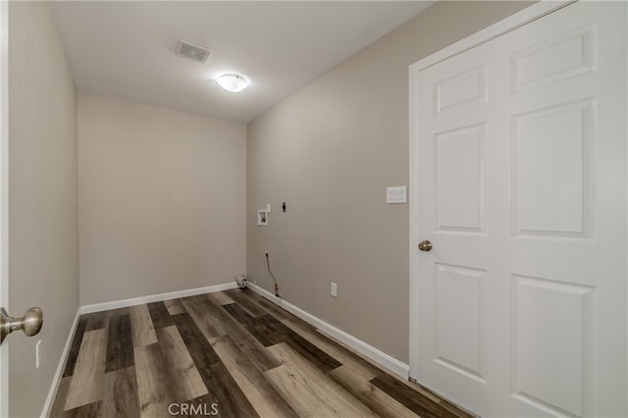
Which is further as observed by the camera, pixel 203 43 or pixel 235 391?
pixel 203 43

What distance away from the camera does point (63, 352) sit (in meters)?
2.03

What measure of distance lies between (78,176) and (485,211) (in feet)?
12.9

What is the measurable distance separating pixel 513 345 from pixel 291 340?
1658mm

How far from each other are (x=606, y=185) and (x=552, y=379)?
0.93 metres

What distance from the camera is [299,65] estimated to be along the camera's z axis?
8.32ft

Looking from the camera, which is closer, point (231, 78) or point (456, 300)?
point (456, 300)

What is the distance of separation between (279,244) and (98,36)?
2515 millimetres

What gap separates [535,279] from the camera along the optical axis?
1.36 metres

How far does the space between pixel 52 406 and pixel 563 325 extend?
2816mm

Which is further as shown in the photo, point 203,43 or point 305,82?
point 305,82

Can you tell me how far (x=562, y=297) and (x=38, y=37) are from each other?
3004 mm

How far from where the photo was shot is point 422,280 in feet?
5.96

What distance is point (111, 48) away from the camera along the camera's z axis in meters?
2.25

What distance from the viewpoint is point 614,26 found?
1138 mm

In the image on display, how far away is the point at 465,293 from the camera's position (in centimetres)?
162

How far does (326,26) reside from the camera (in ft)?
6.57

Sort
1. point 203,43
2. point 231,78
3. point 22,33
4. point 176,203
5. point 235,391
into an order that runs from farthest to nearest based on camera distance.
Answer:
point 176,203, point 231,78, point 203,43, point 235,391, point 22,33

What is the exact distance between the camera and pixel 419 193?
72.0 inches

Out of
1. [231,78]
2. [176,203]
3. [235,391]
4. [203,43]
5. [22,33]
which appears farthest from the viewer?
[176,203]

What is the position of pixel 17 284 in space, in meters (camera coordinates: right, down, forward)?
(-1.20, 0.30, 1.10)

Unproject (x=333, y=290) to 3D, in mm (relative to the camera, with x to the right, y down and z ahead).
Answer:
(179, 767, 2539)

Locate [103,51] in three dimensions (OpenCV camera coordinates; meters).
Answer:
(-1.78, -1.33, 2.29)
